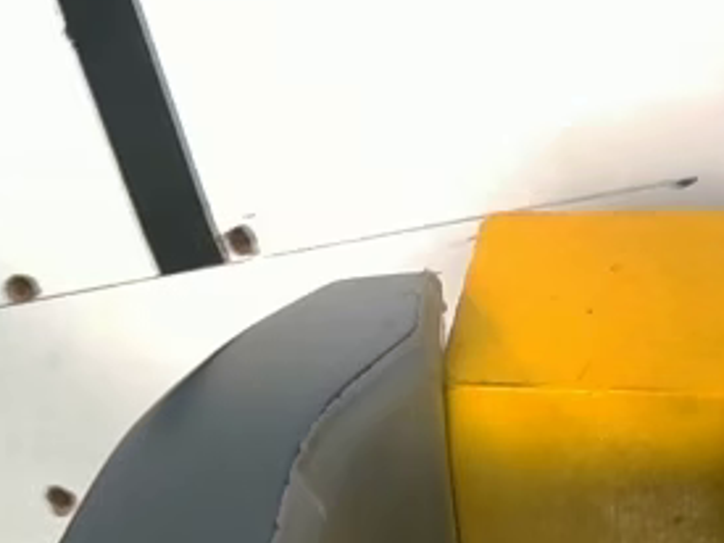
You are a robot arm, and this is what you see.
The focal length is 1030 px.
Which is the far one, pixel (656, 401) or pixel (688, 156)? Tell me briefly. Looking at pixel (656, 401) and pixel (688, 156), the one further back is pixel (688, 156).
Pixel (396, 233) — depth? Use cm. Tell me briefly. The estimated depth of pixel (396, 233) from the camera is 26.1 centimetres.
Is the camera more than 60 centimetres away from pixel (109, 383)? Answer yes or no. no
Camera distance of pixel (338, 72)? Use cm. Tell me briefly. The estimated depth of pixel (338, 72) from the camera is 25.1 centimetres.
